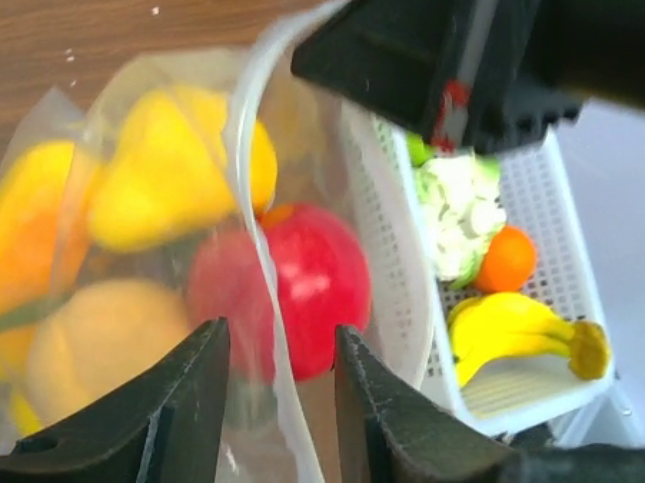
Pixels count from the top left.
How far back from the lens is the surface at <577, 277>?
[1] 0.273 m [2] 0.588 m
2
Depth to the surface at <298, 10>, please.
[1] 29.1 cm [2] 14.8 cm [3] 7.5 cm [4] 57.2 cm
4
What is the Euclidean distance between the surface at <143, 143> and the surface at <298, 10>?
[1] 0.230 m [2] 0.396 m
2
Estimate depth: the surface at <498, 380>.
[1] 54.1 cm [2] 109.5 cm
1
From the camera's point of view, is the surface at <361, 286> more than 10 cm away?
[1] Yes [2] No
1
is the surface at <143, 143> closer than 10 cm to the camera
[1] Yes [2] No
2
